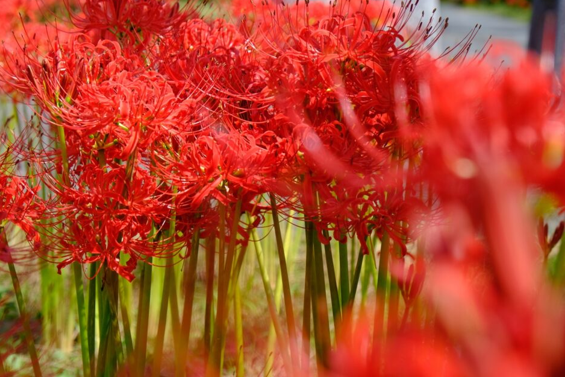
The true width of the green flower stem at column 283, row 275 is 0.01 m.
